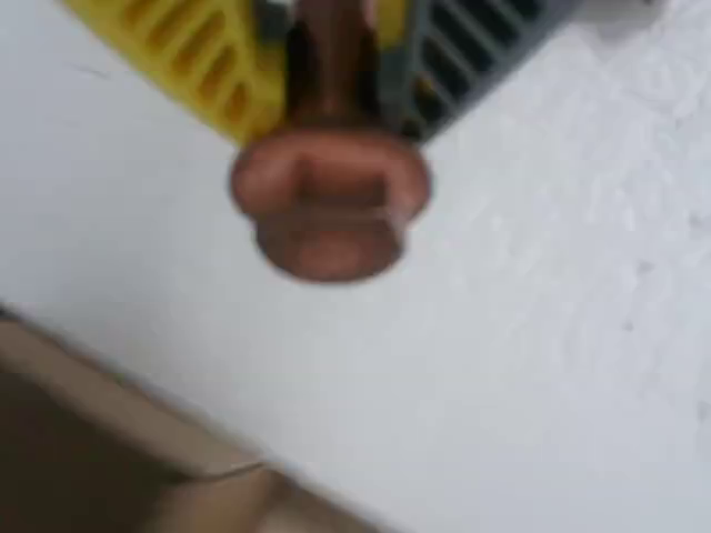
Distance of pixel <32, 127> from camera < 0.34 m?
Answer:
Yes.
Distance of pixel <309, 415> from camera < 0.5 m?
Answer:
Yes.
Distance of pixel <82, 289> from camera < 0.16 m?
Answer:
No.
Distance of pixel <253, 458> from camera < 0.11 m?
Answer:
No.
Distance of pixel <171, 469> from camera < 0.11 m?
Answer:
No.
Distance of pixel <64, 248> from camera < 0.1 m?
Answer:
No.
